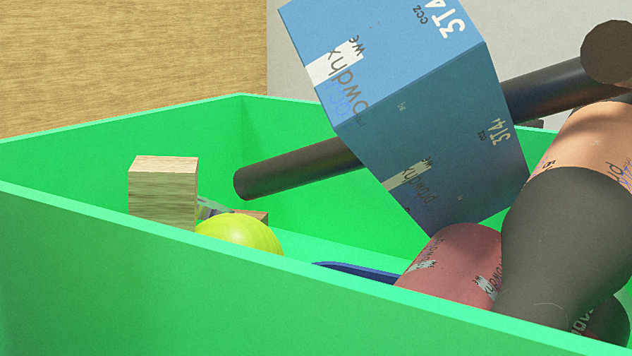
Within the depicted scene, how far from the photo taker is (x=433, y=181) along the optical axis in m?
0.338

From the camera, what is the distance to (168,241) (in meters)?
0.266

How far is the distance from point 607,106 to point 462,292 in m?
0.132

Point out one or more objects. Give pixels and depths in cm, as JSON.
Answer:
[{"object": "block", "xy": [164, 190], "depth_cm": 38.6}, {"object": "box", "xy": [414, 102], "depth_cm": 27.2}]

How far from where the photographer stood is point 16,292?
1.097ft

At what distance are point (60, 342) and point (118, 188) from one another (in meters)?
0.190

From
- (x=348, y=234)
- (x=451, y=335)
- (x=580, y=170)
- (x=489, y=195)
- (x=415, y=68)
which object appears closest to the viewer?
(x=451, y=335)

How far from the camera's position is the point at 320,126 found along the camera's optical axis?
0.564 metres

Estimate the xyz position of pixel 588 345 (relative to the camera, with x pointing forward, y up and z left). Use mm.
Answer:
(190, -47, -76)

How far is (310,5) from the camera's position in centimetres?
29.3

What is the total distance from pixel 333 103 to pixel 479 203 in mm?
148

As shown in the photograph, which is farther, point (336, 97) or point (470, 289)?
point (470, 289)

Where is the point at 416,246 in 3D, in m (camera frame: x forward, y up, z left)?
(0.540, -0.055, -0.080)

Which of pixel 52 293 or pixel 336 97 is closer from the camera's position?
pixel 336 97

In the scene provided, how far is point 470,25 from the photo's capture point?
0.259 meters

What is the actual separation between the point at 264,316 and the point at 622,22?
18.9cm

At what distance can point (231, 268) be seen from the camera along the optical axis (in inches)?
9.86

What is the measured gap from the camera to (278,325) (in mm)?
244
